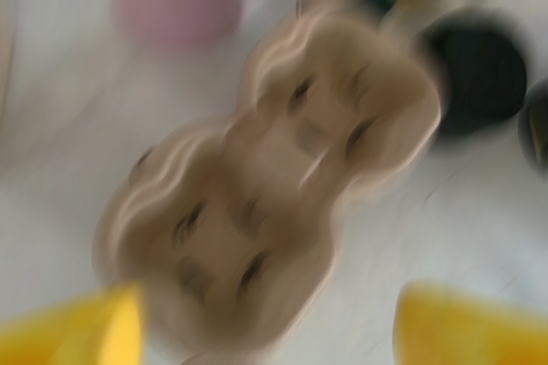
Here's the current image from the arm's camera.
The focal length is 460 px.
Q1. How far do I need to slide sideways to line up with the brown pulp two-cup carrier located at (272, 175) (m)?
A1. right 0.003

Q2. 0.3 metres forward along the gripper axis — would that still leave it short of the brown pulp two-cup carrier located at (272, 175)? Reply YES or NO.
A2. NO

